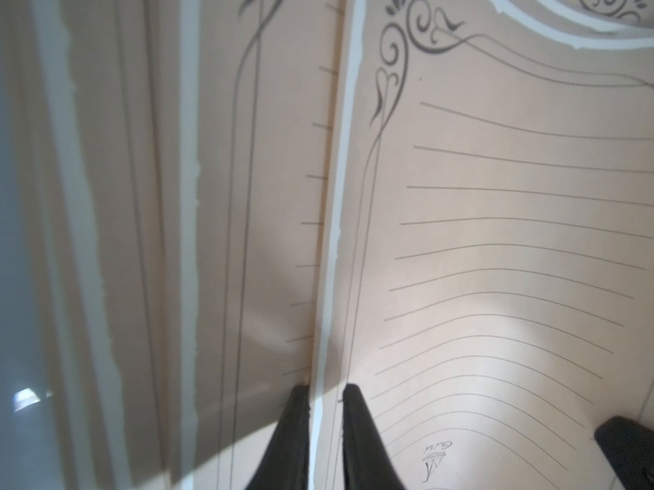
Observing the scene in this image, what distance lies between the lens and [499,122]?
0.100m

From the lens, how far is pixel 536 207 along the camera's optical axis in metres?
0.120

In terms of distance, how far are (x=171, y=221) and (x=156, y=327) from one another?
0.026m

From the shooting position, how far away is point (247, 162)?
6.7 centimetres

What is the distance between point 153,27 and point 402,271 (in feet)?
0.302

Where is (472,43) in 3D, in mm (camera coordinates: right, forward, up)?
(46, 87, 60)

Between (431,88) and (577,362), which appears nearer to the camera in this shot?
(431,88)

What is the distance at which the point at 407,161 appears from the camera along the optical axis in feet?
0.289

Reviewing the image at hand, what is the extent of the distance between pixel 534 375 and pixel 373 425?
0.119 metres

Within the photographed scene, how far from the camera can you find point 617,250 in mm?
124

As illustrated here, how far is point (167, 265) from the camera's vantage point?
0.215 feet

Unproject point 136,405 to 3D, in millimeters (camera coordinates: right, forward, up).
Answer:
(-50, 72, -39)

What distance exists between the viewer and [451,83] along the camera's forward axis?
0.087 meters

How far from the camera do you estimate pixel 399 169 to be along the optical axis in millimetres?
88

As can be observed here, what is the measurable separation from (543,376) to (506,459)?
61 millimetres

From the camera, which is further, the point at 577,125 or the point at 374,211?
the point at 577,125

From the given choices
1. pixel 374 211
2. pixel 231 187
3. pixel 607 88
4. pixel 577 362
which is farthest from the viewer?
pixel 577 362
